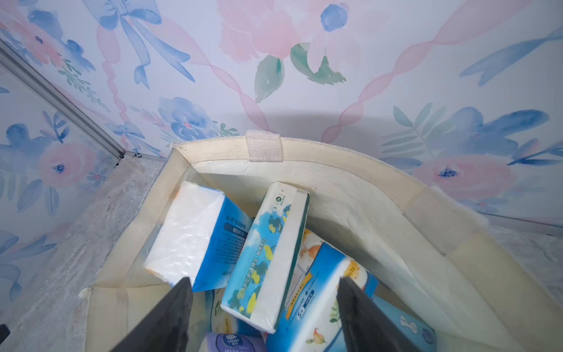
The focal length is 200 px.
**Looking at the image, does the lavender pack near 234,341 sit to the right of the end effector?**
no

**In the gripper's own frame, where vertically is the lavender pack near 234,341 compared with the gripper's line of pointing? Reply in plain English.**
Move 17.1 centimeters down.

